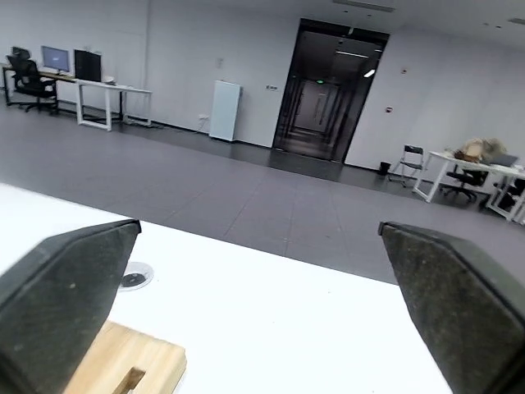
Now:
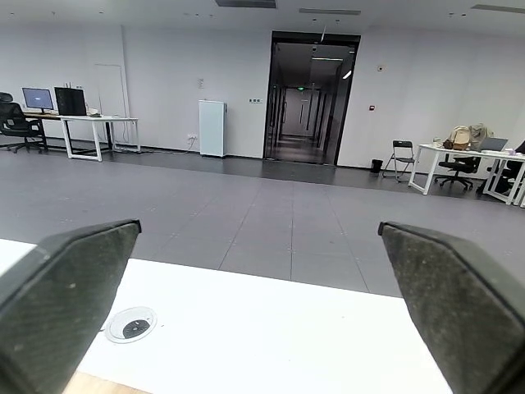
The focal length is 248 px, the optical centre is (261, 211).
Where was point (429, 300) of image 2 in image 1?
on the gripper
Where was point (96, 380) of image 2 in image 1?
hidden
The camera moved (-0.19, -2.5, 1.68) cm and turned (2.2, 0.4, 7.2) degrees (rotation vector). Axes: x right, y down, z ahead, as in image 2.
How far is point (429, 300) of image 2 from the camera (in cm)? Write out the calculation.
Same point in image 1: it moves with the camera, so can't triangulate
Depth ~ 7.4 cm
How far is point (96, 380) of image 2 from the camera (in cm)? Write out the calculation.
Same point in image 1: hidden, so can't triangulate
Depth ~ 24.8 cm
